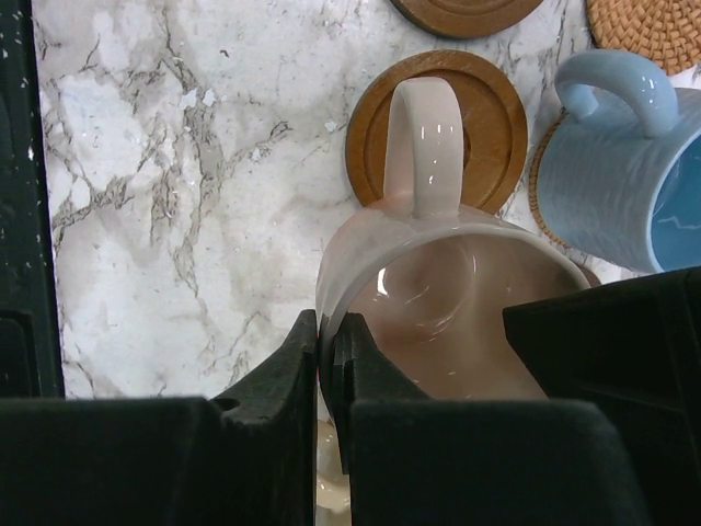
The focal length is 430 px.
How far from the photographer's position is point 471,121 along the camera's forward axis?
0.250 metres

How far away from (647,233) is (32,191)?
0.317 metres

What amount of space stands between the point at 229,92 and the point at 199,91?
1.5 cm

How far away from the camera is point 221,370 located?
0.968 ft

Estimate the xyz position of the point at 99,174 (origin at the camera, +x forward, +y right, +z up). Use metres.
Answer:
(0.237, -0.141, 0.050)

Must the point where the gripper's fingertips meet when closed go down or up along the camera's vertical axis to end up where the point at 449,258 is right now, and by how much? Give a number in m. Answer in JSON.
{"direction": "up", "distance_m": 0.021}

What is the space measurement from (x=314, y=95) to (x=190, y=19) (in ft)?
0.238

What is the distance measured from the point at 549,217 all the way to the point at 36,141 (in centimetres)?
29.6

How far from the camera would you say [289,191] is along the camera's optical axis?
0.843 ft

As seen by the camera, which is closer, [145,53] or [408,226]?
[408,226]

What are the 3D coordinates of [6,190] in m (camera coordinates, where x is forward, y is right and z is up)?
(0.234, -0.190, 0.041)

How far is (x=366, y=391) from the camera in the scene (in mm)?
78

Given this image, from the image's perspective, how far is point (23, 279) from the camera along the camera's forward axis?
9.94 inches

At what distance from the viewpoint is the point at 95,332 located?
0.271m

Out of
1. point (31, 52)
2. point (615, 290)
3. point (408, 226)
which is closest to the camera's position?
point (615, 290)

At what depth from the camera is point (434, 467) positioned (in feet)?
0.103

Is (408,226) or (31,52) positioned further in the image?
(31,52)

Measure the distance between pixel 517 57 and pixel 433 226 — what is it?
18.5cm

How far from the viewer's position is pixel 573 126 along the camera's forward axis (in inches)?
9.58

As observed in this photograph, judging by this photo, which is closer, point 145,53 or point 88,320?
point 145,53

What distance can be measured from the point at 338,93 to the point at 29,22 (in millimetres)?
155

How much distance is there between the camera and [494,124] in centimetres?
25.2

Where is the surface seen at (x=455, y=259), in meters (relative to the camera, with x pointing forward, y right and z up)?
(0.182, 0.043, 0.002)

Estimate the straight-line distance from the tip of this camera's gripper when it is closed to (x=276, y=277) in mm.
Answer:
134

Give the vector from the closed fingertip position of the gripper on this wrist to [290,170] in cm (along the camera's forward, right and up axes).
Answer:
(10.3, -2.9, 7.4)

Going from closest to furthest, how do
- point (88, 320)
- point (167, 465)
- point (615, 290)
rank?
point (167, 465), point (615, 290), point (88, 320)

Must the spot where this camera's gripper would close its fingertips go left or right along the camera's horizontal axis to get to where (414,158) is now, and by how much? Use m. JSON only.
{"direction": "right", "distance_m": 0.024}
